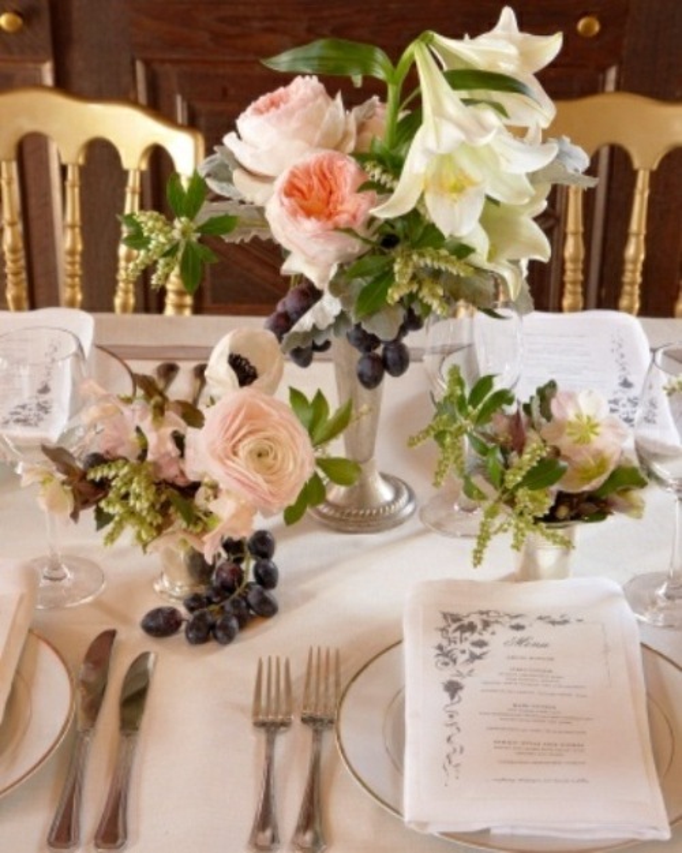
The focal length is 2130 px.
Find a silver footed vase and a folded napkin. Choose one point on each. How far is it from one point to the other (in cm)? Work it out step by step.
Silver footed vase: pixel (360, 444), depth ≈ 195.9 cm
Folded napkin: pixel (527, 713), depth ≈ 165.3 cm
Difference in the image plane ≈ 24.1 cm
Depth difference = 195.9 − 165.3 = 30.6 cm
Distance = √(difference in the image plane² + depth difference²) = √(24.1² + 30.6²) = 39.0 cm
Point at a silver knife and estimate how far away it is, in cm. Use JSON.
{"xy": [83, 737], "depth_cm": 167.4}
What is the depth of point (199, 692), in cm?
174.0
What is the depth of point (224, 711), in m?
1.722
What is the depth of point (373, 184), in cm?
174.1
